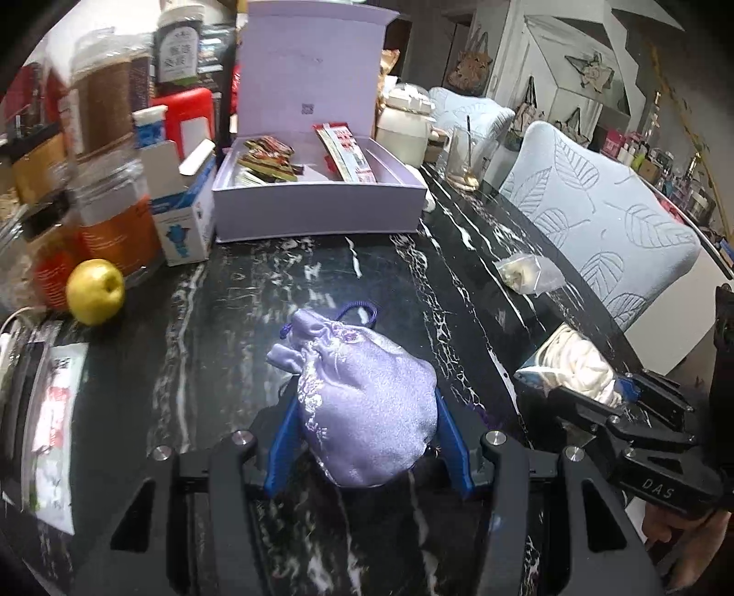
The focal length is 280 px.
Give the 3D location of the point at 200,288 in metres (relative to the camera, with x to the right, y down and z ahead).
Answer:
(-0.137, -0.018, 0.206)

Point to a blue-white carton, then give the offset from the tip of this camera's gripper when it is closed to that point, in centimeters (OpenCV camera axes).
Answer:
[184,220], offset (-15.1, -11.0, 6.2)

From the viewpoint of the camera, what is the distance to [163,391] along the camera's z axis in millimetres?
143

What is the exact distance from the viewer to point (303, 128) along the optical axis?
368mm

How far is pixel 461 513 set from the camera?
12.3cm

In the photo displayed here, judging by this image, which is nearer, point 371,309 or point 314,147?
point 371,309

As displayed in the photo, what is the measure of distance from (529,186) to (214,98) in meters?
0.605

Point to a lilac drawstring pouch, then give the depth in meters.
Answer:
(363, 408), 0.089 meters

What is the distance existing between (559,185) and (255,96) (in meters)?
0.568

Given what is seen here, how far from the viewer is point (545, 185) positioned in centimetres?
44.8

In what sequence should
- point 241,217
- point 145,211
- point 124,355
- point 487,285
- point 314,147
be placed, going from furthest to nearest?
point 314,147 → point 487,285 → point 241,217 → point 145,211 → point 124,355

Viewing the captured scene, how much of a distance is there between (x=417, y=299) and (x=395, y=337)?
0.048 meters

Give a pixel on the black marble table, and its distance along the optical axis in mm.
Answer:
(230, 330), 185 mm

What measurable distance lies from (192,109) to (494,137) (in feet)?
2.117

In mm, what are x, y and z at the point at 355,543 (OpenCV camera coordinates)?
(-5, 119, 108)

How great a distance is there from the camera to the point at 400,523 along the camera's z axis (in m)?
0.118

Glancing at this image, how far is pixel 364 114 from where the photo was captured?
37.9cm

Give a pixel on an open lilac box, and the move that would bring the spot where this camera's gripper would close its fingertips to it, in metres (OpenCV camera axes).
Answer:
[317,206], offset (-0.046, -0.134, 0.126)

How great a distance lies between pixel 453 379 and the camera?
0.614ft

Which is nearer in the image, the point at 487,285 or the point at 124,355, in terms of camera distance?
the point at 124,355

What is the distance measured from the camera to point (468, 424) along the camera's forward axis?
0.280 ft

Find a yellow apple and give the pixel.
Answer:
[95,298]
